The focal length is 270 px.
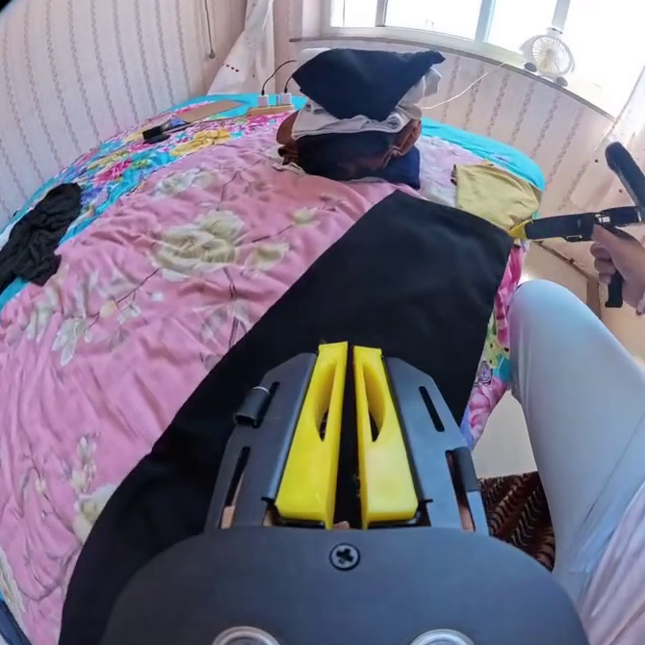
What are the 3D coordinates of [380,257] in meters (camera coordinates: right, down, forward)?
(0.087, -0.100, 0.401)

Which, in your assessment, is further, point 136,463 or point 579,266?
point 579,266

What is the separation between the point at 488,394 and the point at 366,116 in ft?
1.931

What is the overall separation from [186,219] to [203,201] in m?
0.063

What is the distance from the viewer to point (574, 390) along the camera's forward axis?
0.255m

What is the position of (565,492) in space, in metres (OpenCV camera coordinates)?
(0.300, 0.210, 0.205)

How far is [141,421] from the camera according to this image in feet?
0.960

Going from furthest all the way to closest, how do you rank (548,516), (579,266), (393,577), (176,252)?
(579,266) → (176,252) → (548,516) → (393,577)

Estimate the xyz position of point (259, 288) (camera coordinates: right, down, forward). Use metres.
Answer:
(-0.093, -0.051, 0.397)

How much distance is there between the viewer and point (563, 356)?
29.2 cm

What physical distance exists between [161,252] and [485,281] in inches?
23.06

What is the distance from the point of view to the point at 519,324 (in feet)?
1.267

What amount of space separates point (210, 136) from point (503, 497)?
1442 mm

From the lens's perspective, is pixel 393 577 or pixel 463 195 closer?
pixel 393 577

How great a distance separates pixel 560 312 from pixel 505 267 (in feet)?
0.415

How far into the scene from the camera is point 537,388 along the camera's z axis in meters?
0.315

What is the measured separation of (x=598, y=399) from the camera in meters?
0.220

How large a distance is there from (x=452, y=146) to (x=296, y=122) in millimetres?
540

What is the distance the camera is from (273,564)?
42 millimetres

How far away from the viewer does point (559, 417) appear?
260 mm

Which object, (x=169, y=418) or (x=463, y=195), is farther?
(x=463, y=195)

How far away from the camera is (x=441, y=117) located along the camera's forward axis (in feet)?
4.594

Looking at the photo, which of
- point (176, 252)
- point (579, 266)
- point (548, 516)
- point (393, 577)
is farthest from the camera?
point (579, 266)
